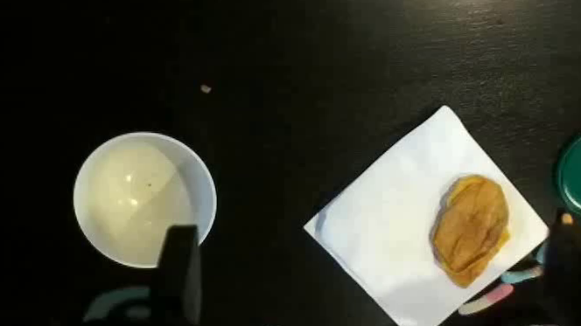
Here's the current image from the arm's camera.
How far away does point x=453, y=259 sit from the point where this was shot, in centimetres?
Around 61.0 centimetres.
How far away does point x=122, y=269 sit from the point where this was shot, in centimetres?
Around 59.0 centimetres.
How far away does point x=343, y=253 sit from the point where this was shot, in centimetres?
Around 60.6 centimetres.
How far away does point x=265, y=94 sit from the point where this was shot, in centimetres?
Around 56.8 centimetres.
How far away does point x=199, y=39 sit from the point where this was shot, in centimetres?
Around 55.3 centimetres.
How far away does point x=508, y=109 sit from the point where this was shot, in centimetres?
Around 58.8 centimetres.
